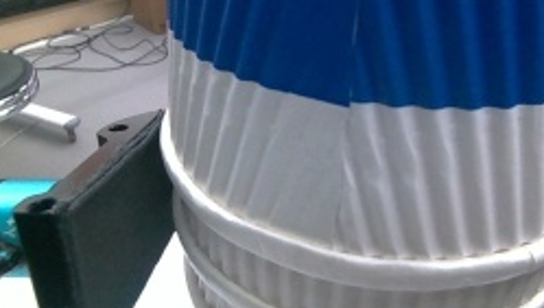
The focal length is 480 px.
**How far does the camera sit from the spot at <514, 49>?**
0.042 m

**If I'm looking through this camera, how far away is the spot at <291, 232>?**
0.054 m

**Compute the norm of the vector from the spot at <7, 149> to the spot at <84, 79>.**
0.584 m

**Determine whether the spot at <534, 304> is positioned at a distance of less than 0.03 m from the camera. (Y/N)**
N

